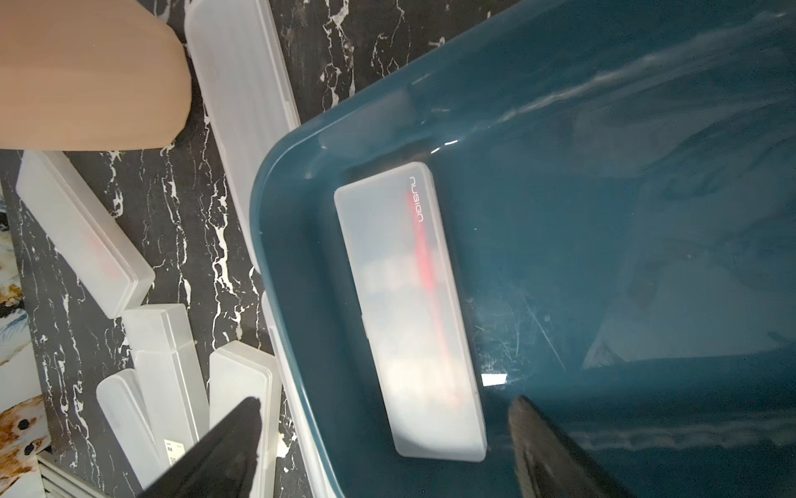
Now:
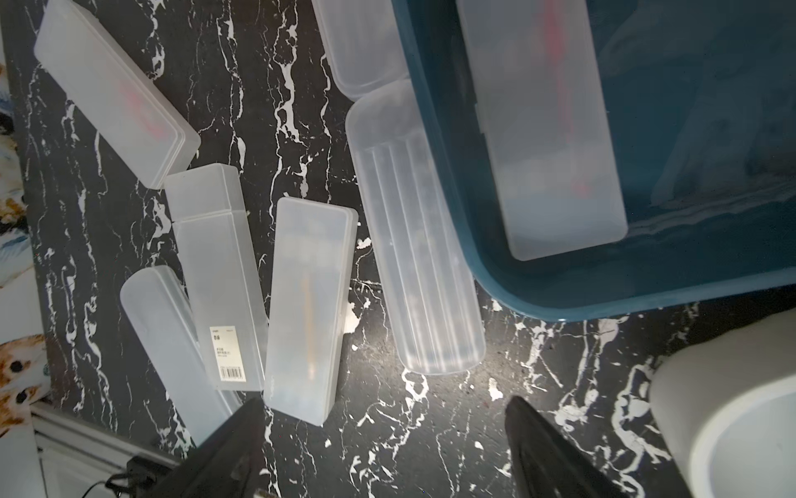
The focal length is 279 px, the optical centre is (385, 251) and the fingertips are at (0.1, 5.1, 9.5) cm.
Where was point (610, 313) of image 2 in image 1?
out of view
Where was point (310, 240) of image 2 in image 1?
[238, 389]
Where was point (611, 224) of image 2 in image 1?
[470, 445]
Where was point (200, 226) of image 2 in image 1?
[152, 358]
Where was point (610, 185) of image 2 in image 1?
[469, 405]
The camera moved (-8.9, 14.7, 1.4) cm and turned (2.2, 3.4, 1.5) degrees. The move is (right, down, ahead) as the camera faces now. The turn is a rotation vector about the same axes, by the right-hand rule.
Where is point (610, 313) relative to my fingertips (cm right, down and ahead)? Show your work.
In image 1: out of view, so can't triangulate
Depth by eye ≈ 14.3 cm
Right of the camera ≈ 11.5 cm
Down from the camera ≈ 3.0 cm
From the fingertips = (right, down, depth) - fingertips = (11.5, 3.0, 14.3) - (0.1, 5.1, 9.5) = (11.4, -2.1, 4.8) cm
Between the fingers? no
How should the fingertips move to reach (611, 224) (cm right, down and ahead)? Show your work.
In image 1: (470, 445)
Lens distortion: small
With the camera's turn undone = (470, 445) rotated by (-2.2, -3.4, -1.5) degrees = (459, 456)
Disparity in y = 456 - 224 = 232 px
Pixels from centre = 456 - 251 = 205 px
Depth = (focal length * move down - pixels from centre * move ahead) / disparity = (279 * 14.7 - 205 * 1.4) / 232 = (4101.3 - 287) / 232 = 3814.3 / 232 = 16.4 cm
Right of the camera = (x - centre x) * depth / focal length = (611 - 385) * 16.4 / 279 = 13.3 cm
Down from the camera = (y - centre y) * depth / focal length = (224 - 251) * 16.4 / 279 = -1.6 cm
From the fingertips = (right, down, depth) - fingertips = (13.3, -1.6, 16.4) - (0.1, 5.1, 9.5) = (13.2, -6.7, 6.9) cm
Between the fingers? no
